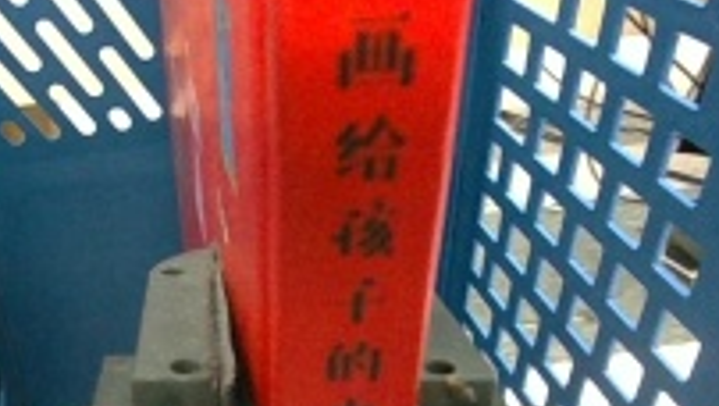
### Find the red book and give the pixel.
x=371, y=101

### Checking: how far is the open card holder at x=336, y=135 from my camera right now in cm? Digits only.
can't see any open card holder

### I want the one farther from the camera, the surface at x=304, y=44 or the surface at x=621, y=73.
surface at x=621, y=73

